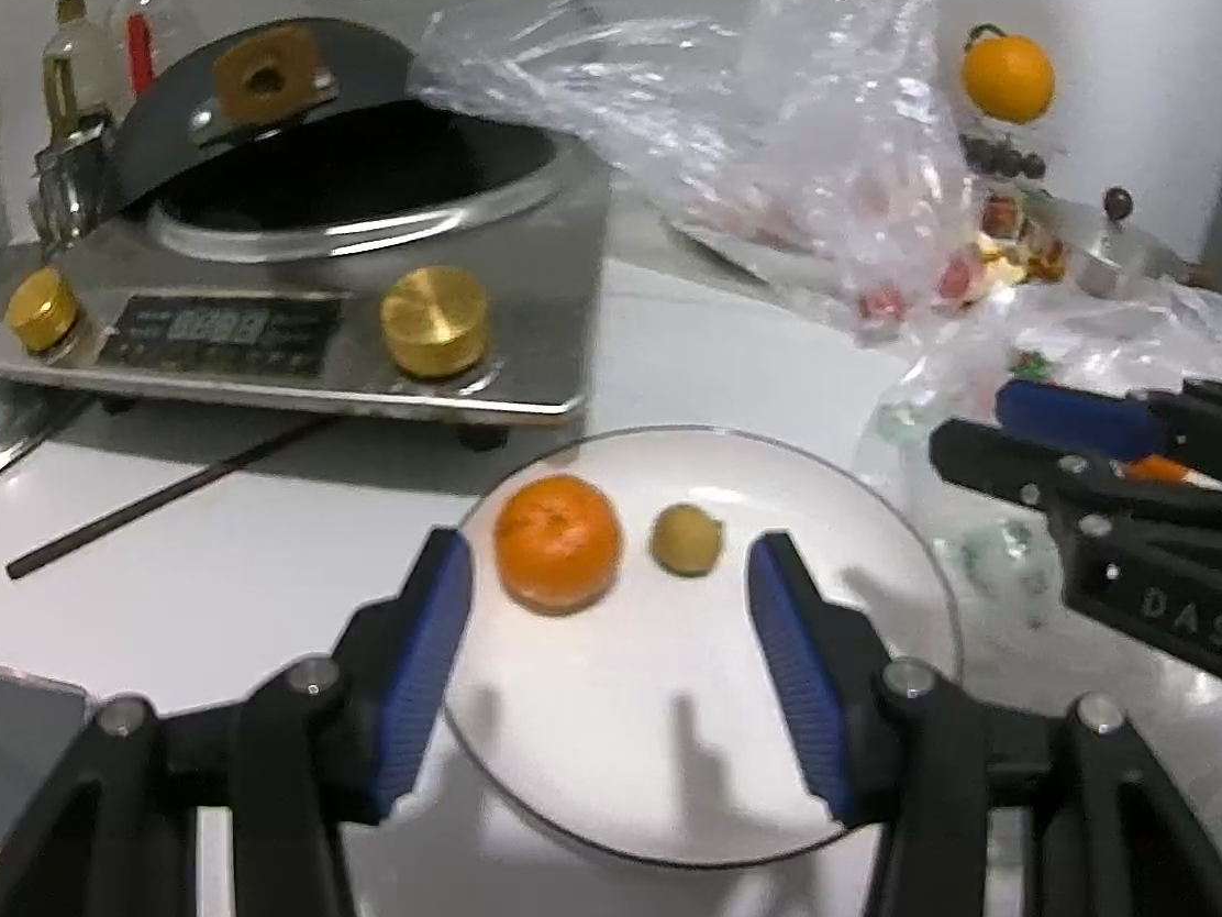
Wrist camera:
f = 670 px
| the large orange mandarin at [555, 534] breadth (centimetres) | 4.2 |
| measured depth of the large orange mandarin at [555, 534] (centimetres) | 21.4 |
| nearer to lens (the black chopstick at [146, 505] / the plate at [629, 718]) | plate |
